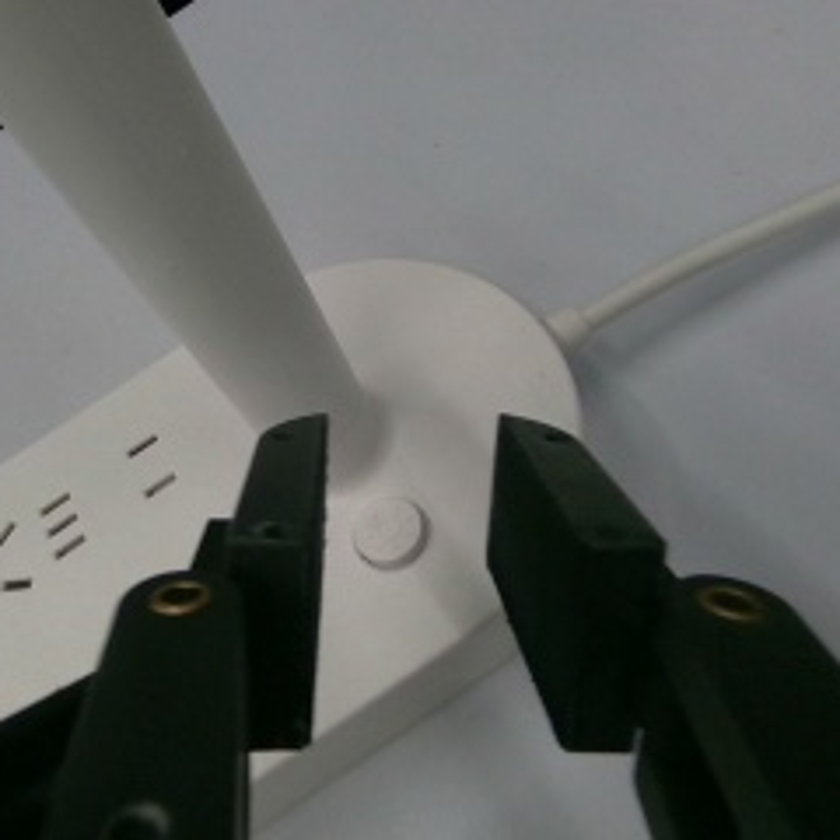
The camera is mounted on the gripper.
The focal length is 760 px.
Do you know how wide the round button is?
0.014 meters
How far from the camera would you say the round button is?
0.145 meters
